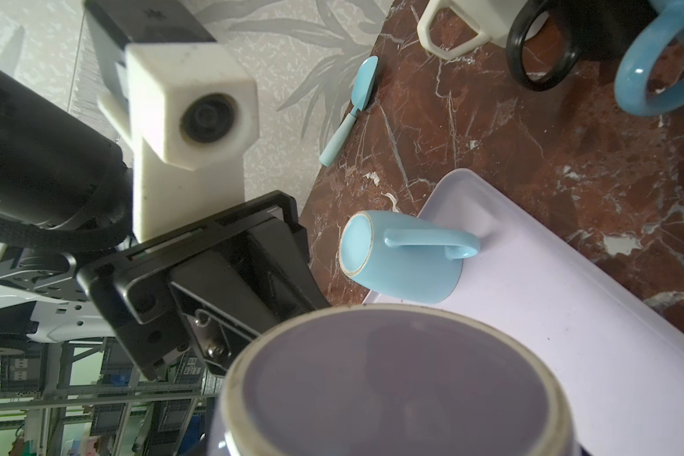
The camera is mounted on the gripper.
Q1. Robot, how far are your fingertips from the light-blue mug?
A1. 17.4 centimetres.

